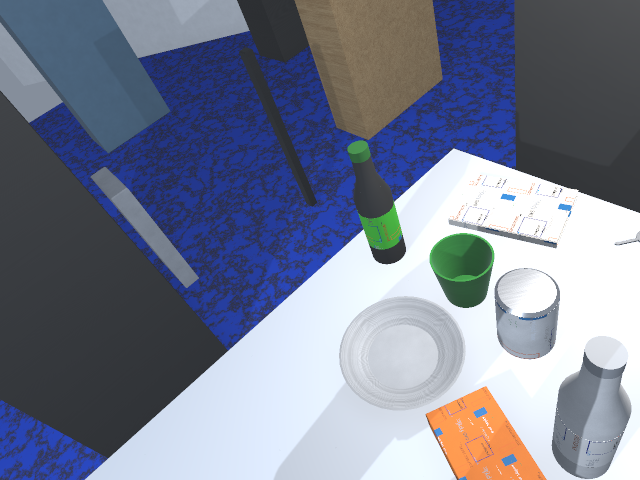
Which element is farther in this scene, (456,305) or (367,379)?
(456,305)

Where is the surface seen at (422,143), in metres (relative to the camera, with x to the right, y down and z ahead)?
(0.493, -0.464, 2.240)

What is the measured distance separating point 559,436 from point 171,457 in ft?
1.71

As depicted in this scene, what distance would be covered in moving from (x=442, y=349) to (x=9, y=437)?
6.193 ft

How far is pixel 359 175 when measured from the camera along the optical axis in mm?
685

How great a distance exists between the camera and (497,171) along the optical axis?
2.868 feet

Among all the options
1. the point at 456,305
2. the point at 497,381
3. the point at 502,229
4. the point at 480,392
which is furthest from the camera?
the point at 502,229

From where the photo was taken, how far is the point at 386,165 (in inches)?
87.06

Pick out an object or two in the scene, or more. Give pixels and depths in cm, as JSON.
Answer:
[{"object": "cup", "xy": [462, 265], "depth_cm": 72.7}, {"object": "book", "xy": [515, 209], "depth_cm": 78.2}]

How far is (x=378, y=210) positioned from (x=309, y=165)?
172.5 centimetres

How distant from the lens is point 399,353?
68.2 cm

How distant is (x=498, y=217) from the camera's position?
781 mm

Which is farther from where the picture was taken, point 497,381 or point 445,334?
point 445,334

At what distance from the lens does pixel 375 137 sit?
7.835 ft

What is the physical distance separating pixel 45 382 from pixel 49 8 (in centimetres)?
232.7

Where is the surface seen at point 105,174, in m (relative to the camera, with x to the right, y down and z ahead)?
(-0.836, -0.255, 1.817)

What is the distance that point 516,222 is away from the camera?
76.3 centimetres

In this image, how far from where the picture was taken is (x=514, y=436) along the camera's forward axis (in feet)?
1.74
